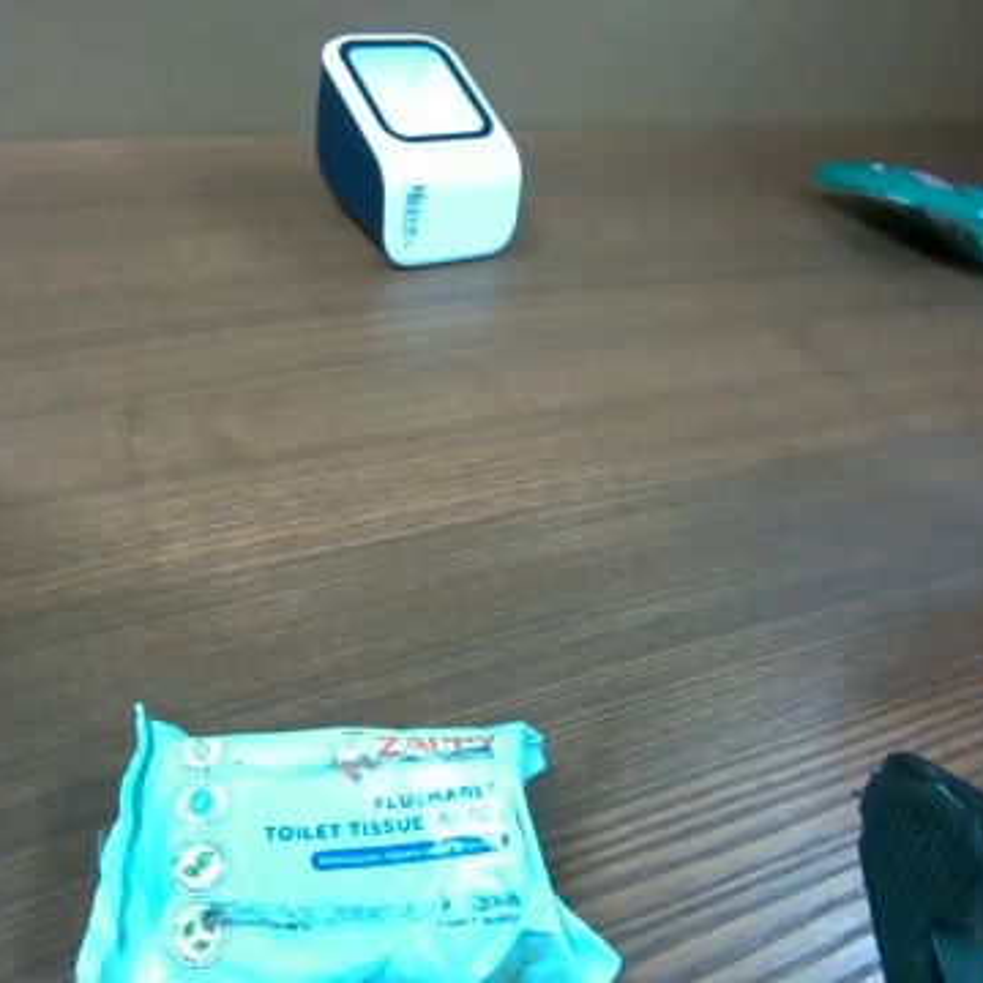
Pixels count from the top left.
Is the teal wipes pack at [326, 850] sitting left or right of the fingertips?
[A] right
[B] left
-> B
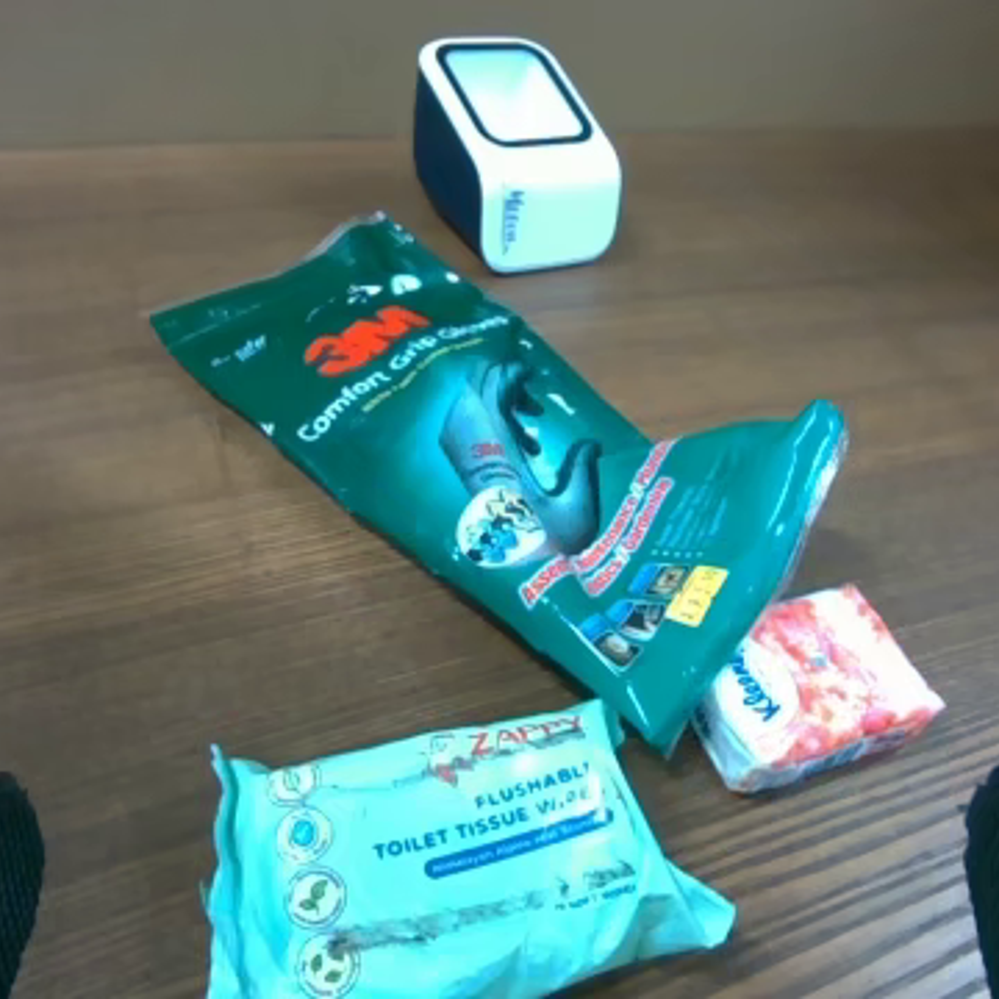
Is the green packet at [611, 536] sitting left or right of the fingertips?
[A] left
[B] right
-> B
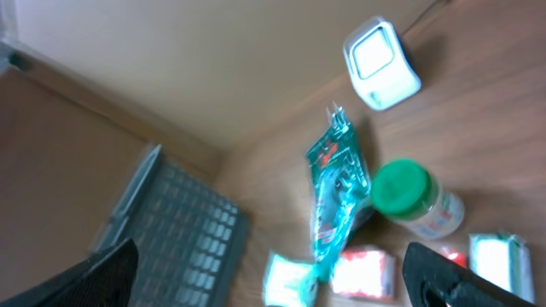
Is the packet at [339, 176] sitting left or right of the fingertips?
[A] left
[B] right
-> B
